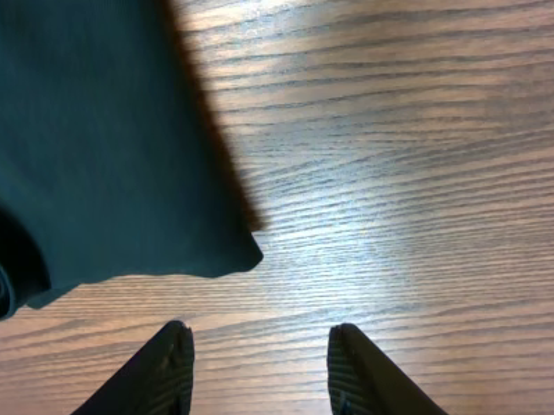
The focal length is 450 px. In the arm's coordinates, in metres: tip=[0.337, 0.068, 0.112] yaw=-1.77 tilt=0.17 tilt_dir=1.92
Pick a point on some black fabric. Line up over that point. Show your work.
Black fabric: pixel (22, 182)
Where the gripper would land: (300, 127)
Gap right in the image ≈ -0.126 m
Gap up in the image ≈ -0.027 m
Image right, in the arm's axes = (cos(yaw), sin(yaw)) = (cos(-1.77), sin(-1.77)) = (-0.198, -0.980)
Image up, in the arm's axes = (-sin(yaw), cos(yaw)) = (0.980, -0.198)
Move = gap right × image right + gap up × image up = -0.126 × (-0.198, -0.980) + (-0.027) × (0.980, -0.198) = (-0.002, 0.129) m
Goal = tip + move = (0.337, 0.068) + (-0.002, 0.129) = (0.335, 0.197) m
Length of the move = √((-0.002)² + 0.129²) = 0.129 m
Lined up before moving (within 0.02 m)? 0.129 ≥ 0.02, so no
